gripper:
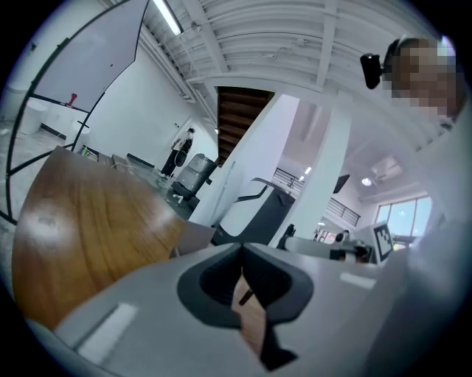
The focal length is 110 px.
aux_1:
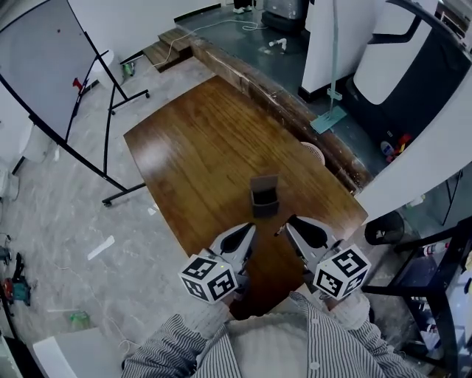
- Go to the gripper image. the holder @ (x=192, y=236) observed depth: 9 in
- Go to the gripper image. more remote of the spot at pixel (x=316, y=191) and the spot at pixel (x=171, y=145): The spot at pixel (x=171, y=145)
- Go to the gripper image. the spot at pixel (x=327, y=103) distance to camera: 39 in
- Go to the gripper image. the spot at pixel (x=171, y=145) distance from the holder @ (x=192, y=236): 144 in
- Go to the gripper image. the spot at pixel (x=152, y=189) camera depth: 23 in
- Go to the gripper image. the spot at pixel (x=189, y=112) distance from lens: 113 in
